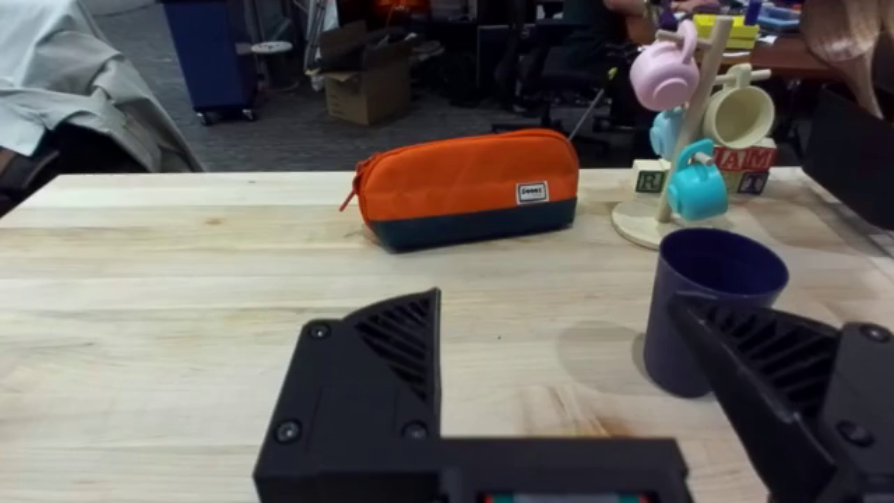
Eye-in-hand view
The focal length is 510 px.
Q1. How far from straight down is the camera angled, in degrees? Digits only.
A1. 55

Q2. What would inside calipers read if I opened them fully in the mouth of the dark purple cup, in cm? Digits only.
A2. 7

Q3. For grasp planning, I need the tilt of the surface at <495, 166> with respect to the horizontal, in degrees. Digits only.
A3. 72

